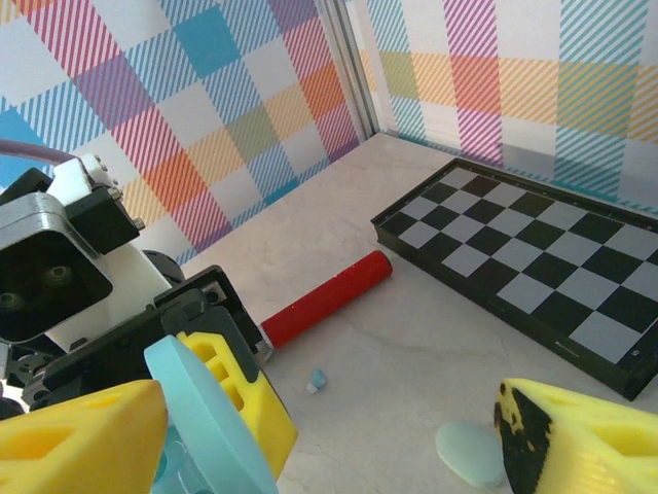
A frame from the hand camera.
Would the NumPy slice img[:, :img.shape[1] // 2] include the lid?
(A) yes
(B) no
A

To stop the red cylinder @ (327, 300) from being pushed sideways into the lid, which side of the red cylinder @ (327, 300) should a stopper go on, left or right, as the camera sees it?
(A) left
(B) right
A

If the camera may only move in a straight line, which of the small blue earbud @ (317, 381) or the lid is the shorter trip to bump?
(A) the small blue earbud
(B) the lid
B

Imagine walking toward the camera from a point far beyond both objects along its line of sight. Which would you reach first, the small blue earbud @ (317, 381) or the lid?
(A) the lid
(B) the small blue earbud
B

